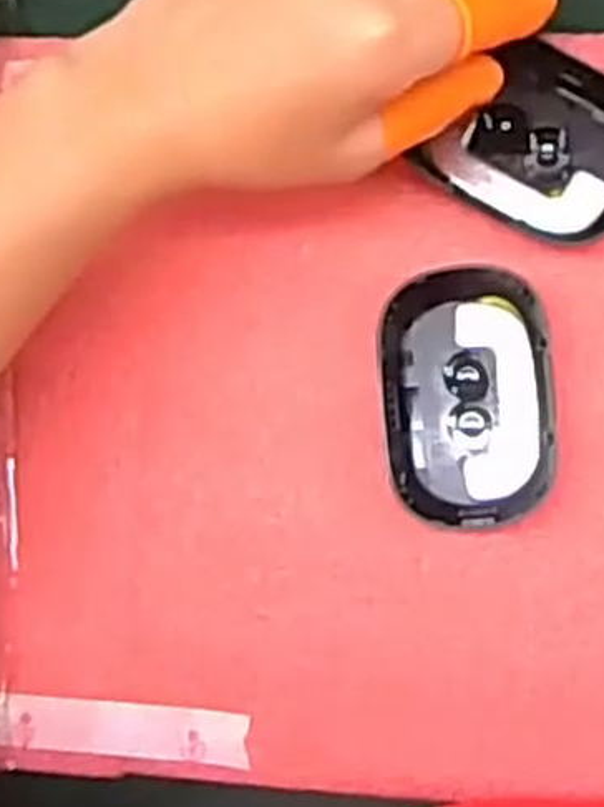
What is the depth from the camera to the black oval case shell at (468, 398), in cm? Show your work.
Edges: (458, 267), (478, 530)
True size parallel to the image plane ~ 9.2 cm
Size in the image = sqrt((478 - 458)**2 + (530 - 267)**2) = 264 px
Focal length ~ 1220 px
Distance from the camera = focal length * true size / size in the image = 1220 * 9.2 / 264 = 42.5 cm
